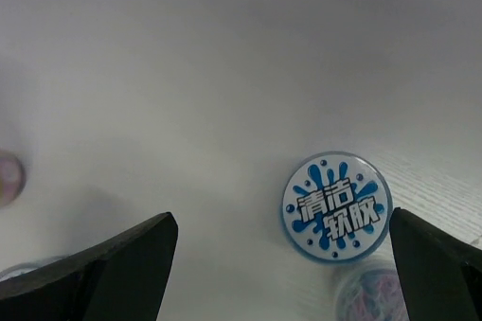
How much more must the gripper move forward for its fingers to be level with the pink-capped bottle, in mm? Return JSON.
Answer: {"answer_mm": 88}
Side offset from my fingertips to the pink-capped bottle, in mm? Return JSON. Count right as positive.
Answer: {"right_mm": -202}
